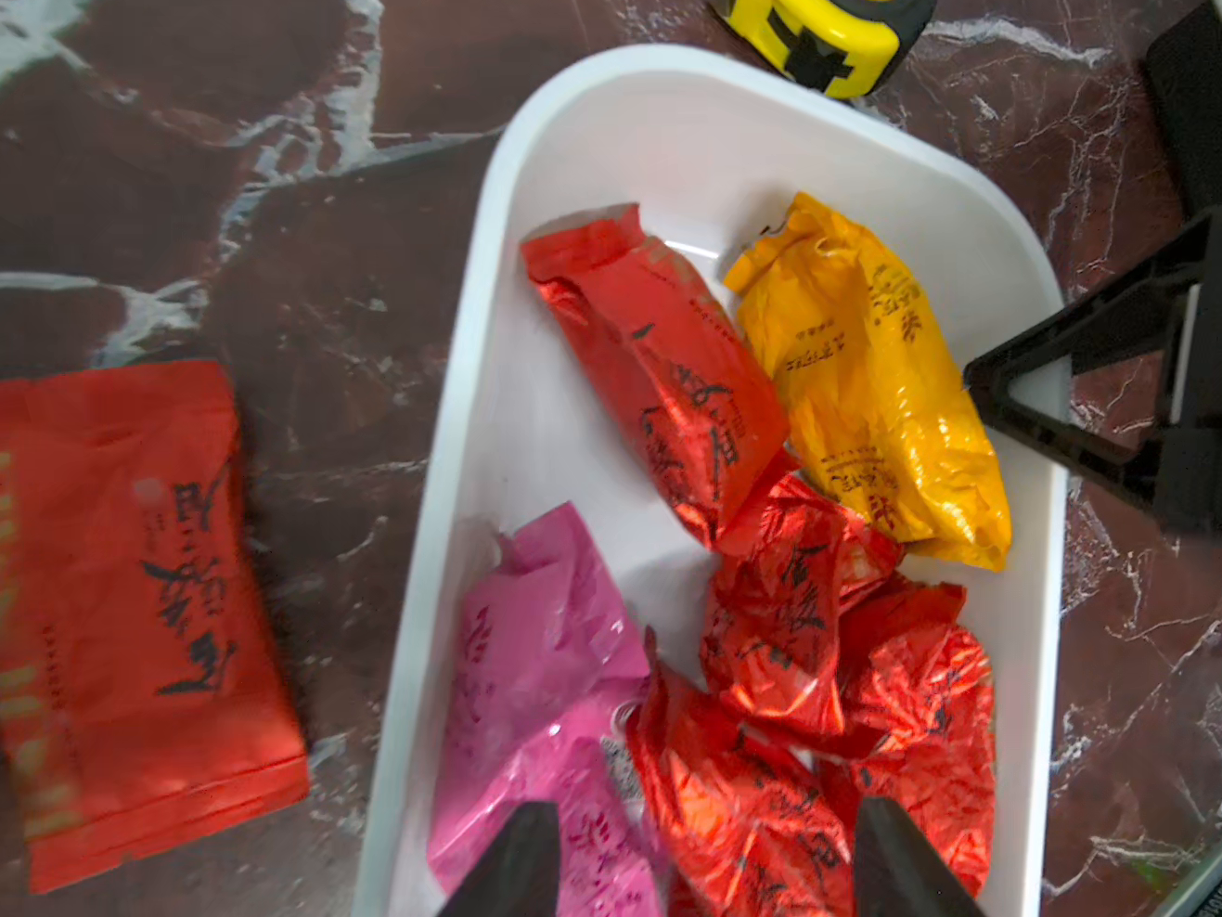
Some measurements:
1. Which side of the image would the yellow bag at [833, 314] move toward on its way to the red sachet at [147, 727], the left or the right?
left
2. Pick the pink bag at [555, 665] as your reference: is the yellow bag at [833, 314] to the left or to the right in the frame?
right
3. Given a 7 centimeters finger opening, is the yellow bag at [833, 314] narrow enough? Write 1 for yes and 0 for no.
1
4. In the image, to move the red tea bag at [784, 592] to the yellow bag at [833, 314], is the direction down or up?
up
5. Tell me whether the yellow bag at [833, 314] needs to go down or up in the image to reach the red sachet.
down
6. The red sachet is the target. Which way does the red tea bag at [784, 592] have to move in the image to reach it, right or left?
left
